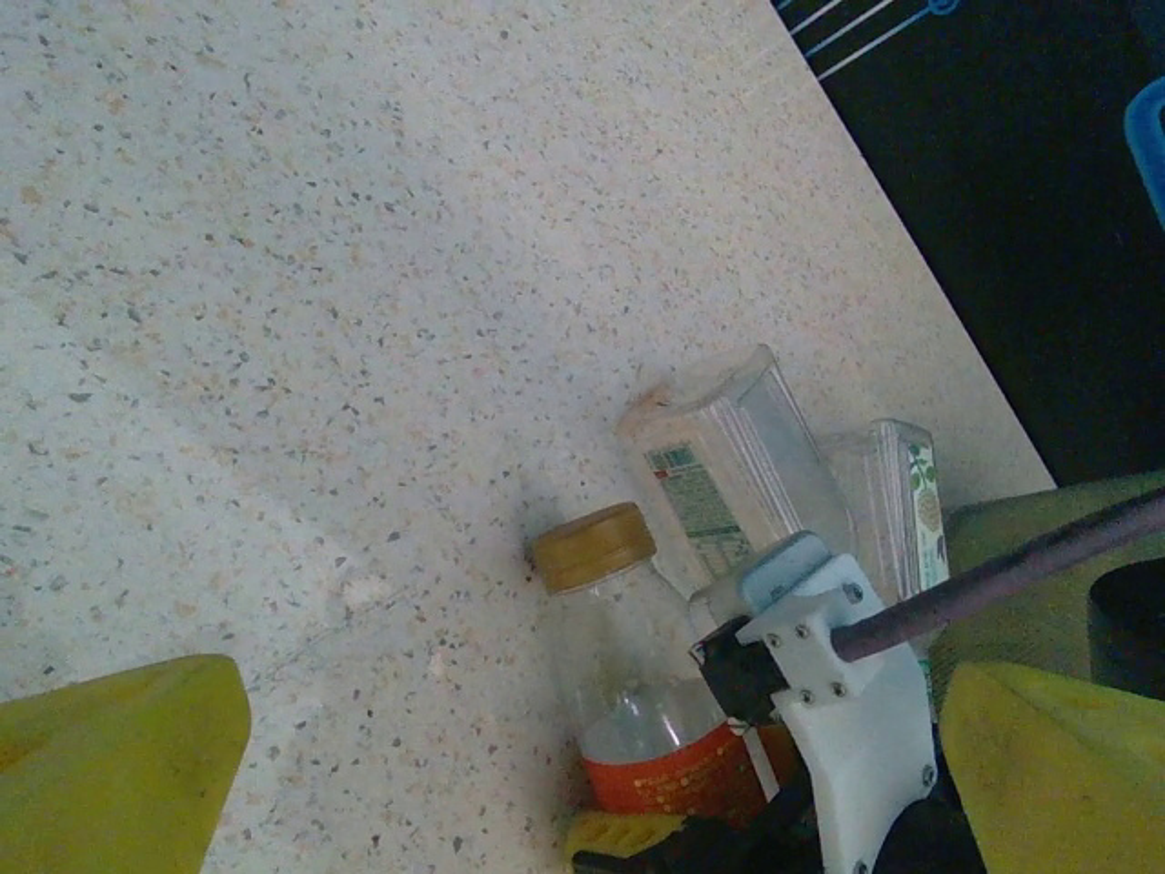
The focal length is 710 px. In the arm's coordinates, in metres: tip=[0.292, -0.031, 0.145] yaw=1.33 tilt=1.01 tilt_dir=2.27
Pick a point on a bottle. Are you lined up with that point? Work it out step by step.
Bottle: pixel (661, 747)
Going straight down, the gripper lands at: (252, 664)
Offset right in the picture ≈ 0.111 m
Offset up in the picture ≈ -0.024 m
Picture right, in the arm's axes = (cos(yaw), sin(yaw)) = (cos(1.33), sin(1.33)) = (0.238, 0.971)
Picture up, in the arm's axes = (-sin(yaw), cos(yaw)) = (-0.971, 0.238)
Move = offset right × picture right + offset up × picture up = 0.111 × (0.238, 0.971) + (-0.024) × (-0.971, 0.238) = (0.050, 0.102) m
New position = tip + move = (0.292, -0.031) + (0.050, 0.102) = (0.342, 0.071) m
Length of the move = √(0.050² + 0.102²) = 0.114 m
Lined up (within 0.02 m)? 0.114 ≥ 0.02, so no
